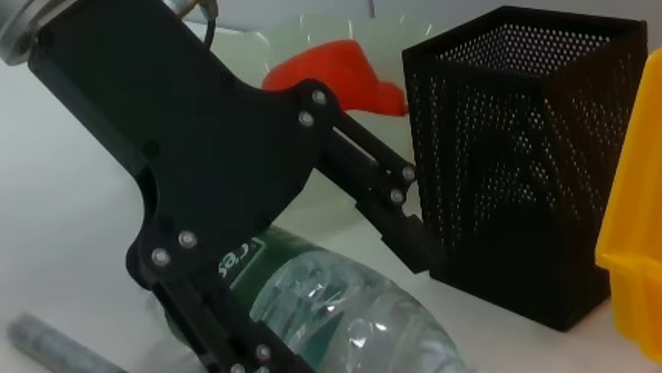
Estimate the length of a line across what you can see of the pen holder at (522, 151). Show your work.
Real size: about 13.1 cm
Edges: (498, 304), (529, 9)
Size in the image = sqrt((529 - 498)^2 + (304 - 9)^2) = 297 px
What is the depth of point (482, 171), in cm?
37.7
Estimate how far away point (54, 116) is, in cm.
71.6
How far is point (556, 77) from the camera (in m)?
0.34
